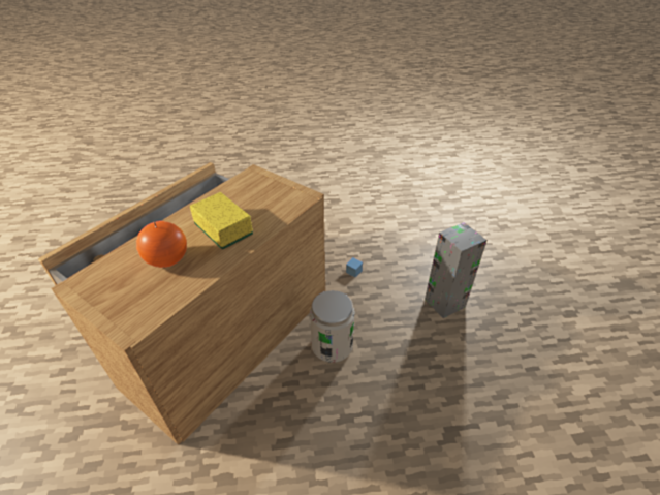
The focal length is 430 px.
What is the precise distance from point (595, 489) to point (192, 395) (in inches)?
26.90

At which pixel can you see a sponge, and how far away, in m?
[221,220], 0.698 m

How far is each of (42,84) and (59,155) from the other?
2.480ft

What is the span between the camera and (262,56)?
2.252 meters

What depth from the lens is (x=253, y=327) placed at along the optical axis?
0.797 meters

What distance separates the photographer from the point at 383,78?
2.019m

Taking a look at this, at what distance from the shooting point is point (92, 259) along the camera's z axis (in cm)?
78.4

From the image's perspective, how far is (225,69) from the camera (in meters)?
2.110

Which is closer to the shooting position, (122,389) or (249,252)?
(249,252)

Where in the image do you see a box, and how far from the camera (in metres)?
(454, 269), 0.858 metres

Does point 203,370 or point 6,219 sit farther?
point 6,219

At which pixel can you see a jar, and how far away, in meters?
(332, 326), 0.796 meters

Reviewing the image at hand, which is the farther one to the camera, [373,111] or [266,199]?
[373,111]

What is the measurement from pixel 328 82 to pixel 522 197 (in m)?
1.095

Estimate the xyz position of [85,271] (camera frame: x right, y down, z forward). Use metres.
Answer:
(-0.385, 0.037, 0.670)

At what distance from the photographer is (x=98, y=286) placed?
646mm

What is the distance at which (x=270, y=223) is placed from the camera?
75.6 centimetres

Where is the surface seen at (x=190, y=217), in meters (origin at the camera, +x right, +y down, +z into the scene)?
(-0.252, -0.054, 0.770)

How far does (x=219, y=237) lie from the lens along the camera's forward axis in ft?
2.249

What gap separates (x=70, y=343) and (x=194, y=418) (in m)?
0.366
